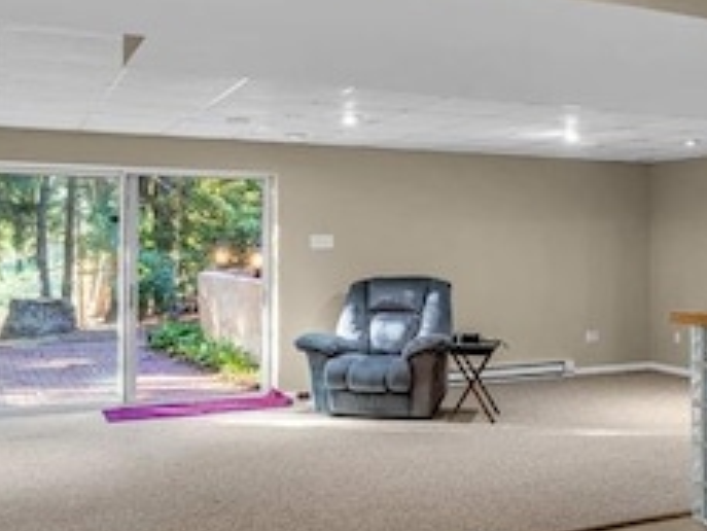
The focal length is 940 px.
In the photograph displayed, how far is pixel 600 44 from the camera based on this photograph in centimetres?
321

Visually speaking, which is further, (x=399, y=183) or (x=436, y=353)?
(x=399, y=183)

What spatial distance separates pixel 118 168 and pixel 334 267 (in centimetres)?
201

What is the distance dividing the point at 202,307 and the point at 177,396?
89 cm

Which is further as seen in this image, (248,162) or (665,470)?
(248,162)

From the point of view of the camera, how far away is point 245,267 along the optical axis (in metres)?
8.60

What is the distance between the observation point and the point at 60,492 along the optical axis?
17.8 feet

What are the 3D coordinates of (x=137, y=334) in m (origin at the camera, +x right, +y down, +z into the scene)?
(-1.73, 0.56, 8.09)

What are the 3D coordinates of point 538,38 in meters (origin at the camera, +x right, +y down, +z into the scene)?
(0.64, -0.78, 3.13)

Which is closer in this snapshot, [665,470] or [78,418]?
[665,470]

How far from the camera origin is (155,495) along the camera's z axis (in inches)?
207

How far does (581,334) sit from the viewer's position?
372 inches

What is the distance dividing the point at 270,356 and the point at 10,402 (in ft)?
6.71

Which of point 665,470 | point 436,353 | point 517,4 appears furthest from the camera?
point 436,353

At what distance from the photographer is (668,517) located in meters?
4.41

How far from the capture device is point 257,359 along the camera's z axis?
862 centimetres

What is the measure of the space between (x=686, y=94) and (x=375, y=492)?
2.66m

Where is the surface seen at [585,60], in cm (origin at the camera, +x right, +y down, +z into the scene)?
(89, -79, 346)

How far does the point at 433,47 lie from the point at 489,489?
8.97 ft

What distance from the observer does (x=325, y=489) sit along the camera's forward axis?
5261 mm

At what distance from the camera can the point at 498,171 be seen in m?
9.13

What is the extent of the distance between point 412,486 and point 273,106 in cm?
260

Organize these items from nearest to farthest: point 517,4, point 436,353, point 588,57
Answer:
point 517,4 → point 588,57 → point 436,353
